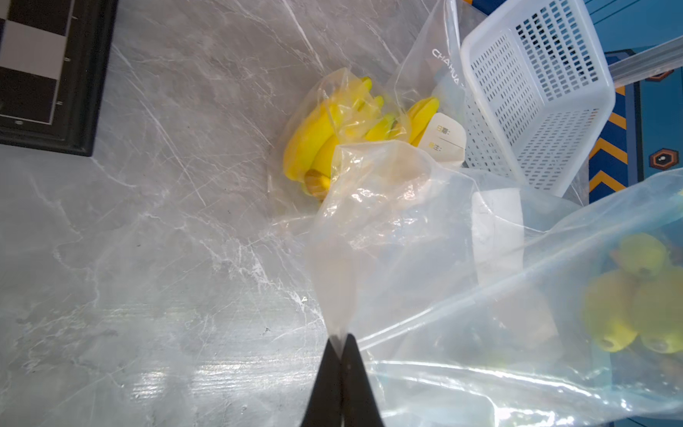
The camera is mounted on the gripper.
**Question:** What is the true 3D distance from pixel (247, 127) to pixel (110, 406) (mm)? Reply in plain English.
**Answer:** Measured in 3D, the distance from pixel (247, 127) to pixel (110, 406) is 292 mm.

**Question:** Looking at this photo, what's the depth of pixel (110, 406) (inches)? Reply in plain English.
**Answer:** Pixel (110, 406) lies at roughly 10.0 in from the camera.

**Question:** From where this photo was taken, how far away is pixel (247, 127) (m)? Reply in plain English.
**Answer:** Along the camera's viewing axis, pixel (247, 127) is 0.307 m out.

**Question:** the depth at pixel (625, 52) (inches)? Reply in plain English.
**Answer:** Measured from the camera, pixel (625, 52) is 23.7 in away.

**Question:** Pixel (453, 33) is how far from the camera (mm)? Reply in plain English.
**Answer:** Relative to the camera, pixel (453, 33) sits at a depth of 280 mm.

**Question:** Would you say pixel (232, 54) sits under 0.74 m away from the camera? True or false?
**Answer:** true

